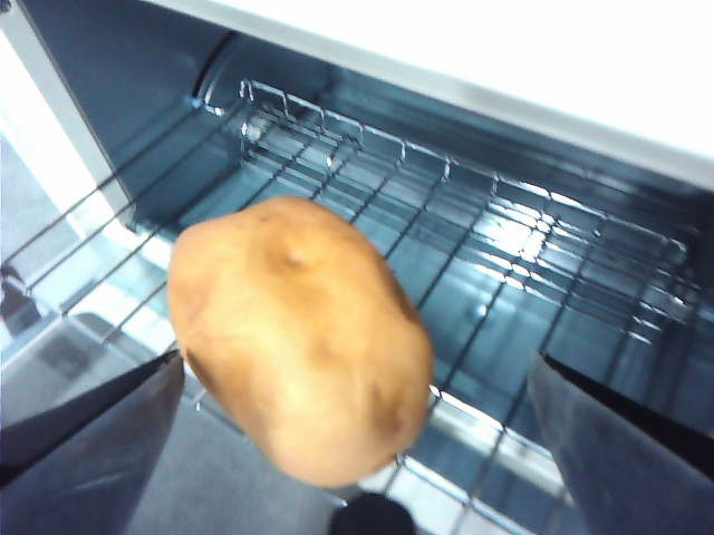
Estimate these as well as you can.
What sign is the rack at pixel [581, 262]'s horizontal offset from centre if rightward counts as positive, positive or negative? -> positive
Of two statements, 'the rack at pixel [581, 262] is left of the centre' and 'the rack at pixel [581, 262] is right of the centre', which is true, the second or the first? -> the second
